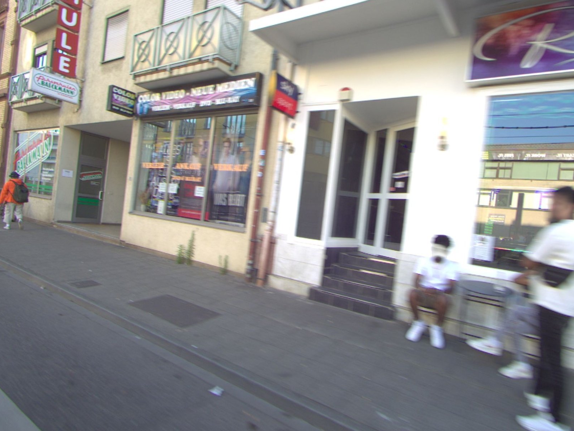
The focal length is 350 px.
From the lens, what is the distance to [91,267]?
285 inches

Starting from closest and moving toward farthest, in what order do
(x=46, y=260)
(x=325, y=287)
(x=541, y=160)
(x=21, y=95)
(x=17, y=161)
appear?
1. (x=325, y=287)
2. (x=46, y=260)
3. (x=541, y=160)
4. (x=21, y=95)
5. (x=17, y=161)

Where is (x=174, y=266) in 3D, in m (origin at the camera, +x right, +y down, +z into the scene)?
(-2.37, 1.05, 7.64)

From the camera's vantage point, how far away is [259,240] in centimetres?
659

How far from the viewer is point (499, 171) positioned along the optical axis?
8733mm

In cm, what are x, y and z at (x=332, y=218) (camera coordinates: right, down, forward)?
(75, 5, 583)

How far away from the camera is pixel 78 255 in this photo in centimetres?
817

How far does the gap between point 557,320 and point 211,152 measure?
6.66 meters

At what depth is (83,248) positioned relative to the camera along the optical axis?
8.95 metres

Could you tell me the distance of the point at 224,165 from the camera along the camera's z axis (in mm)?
7939

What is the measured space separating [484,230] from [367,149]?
9.24 ft

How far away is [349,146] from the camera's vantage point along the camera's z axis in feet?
20.2

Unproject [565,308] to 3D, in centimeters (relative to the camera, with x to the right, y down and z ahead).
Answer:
(207, 66, 249)

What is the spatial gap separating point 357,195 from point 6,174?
14801mm

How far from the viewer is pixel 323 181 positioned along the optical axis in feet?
19.2

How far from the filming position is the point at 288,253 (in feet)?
20.3

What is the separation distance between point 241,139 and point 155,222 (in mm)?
2940

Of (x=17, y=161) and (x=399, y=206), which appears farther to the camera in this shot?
(x=17, y=161)

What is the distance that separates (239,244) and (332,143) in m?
2.61

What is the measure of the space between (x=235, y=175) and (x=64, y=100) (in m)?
6.75

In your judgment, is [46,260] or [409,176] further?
[46,260]

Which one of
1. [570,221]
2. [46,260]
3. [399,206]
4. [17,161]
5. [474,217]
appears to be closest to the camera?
[570,221]

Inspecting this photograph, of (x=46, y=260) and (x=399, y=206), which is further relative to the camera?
(x=46, y=260)
